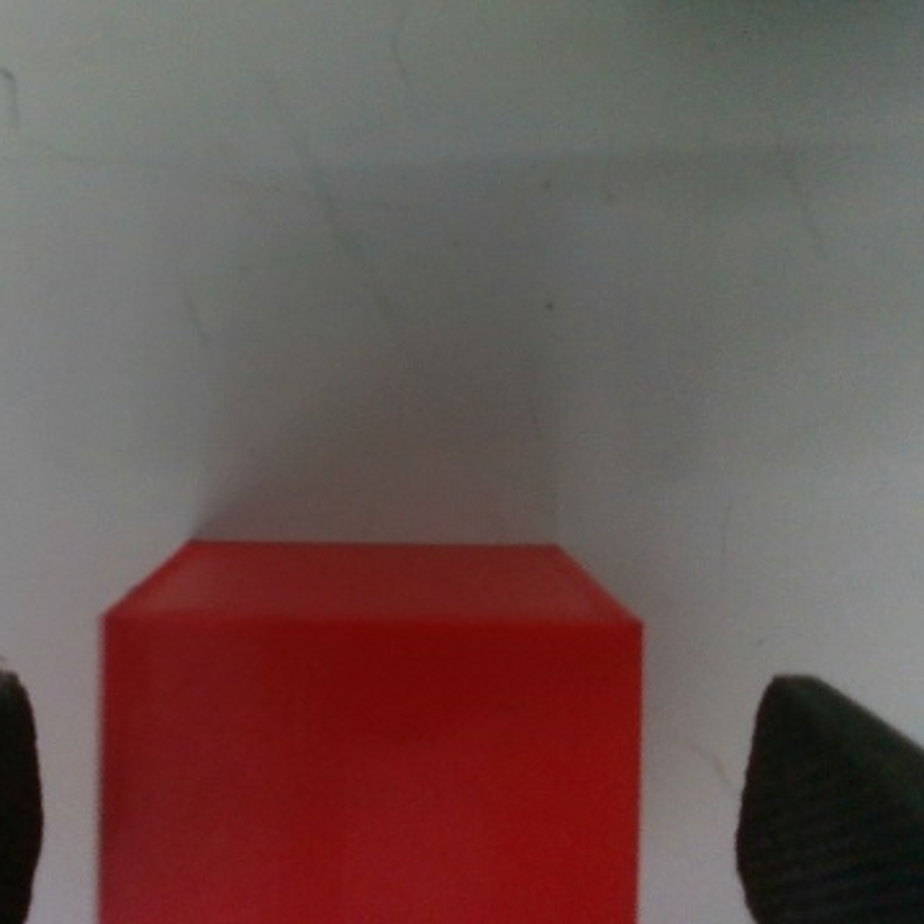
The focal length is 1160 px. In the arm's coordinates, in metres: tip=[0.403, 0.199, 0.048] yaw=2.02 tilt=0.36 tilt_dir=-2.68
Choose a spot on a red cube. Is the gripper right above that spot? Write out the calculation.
Red cube: at (370, 758)
Spot straight below the gripper: (378, 780)
Gap right in the image ≈ -0.002 m
Gap up in the image ≈ 0.005 m
Image right, in the arm's axes = (cos(yaw), sin(yaw)) = (cos(2.02), sin(2.02)) = (-0.434, 0.901)
Image up, in the arm's axes = (-sin(yaw), cos(yaw)) = (-0.901, -0.434)
Move = gap right × image right + gap up × image up = -0.002 × (-0.434, 0.901) + 0.005 × (-0.901, -0.434) = (-0.004, -0.004) m
Target = tip + move = (0.403, 0.199) + (-0.004, -0.004) = (0.399, 0.195) m
Distance to move = √((-0.004)² + (-0.004)²) = 0.006 m
Lined up (within 0.02 m)? 0.006 < 0.02, so yes
